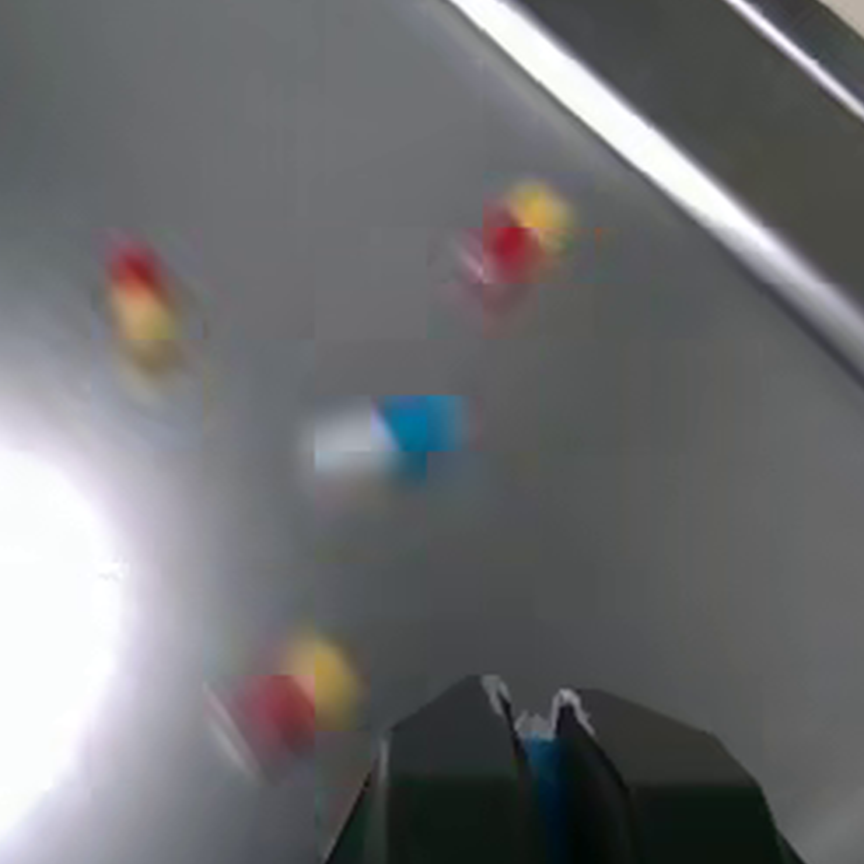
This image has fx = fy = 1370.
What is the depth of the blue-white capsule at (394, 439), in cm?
20.3
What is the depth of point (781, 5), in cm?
21.4
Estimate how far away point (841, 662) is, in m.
0.198
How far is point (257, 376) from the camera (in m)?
0.206
